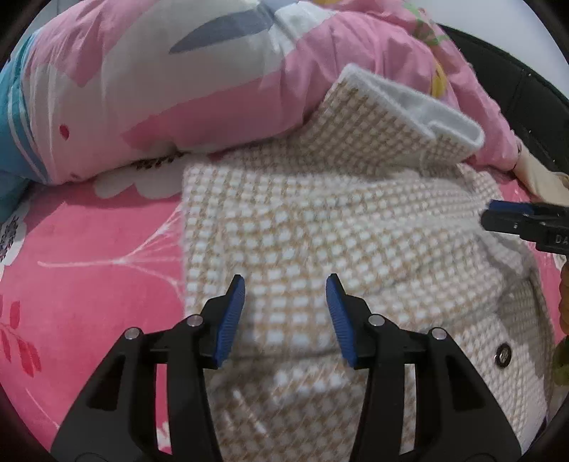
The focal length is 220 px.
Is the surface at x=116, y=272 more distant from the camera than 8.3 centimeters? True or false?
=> True
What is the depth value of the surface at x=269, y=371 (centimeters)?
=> 11.8 centimeters
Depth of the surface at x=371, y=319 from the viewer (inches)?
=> 3.0 inches
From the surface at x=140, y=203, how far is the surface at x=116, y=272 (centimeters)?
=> 9.4 centimeters
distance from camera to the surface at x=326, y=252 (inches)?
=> 6.3 inches
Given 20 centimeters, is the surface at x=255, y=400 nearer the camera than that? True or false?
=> True
